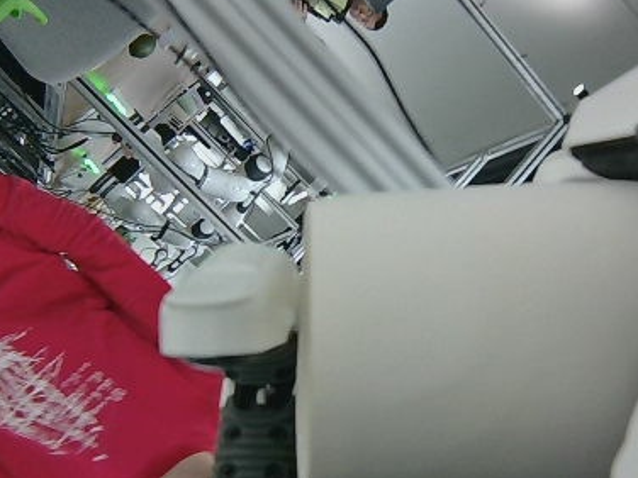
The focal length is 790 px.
Which of these two is further from the camera: pixel <258, 250>, pixel <80, 58>? -> pixel <80, 58>
Which of these two is further from the camera: pixel <124, 350>, pixel <340, 227>? -> pixel <124, 350>
Which of these two is further from the camera: pixel <50, 346>, pixel <280, 431>? -> pixel <50, 346>
how far is pixel <280, 431> from pixel <50, 346> in real life
(Unit: cm) -> 122
Estimate the distance between the camera and pixel <172, 472>. (Unit: cm) -> 133
Using depth, how far is pixel <124, 350> from pixel <80, 58>? (Unit: cm) -> 65
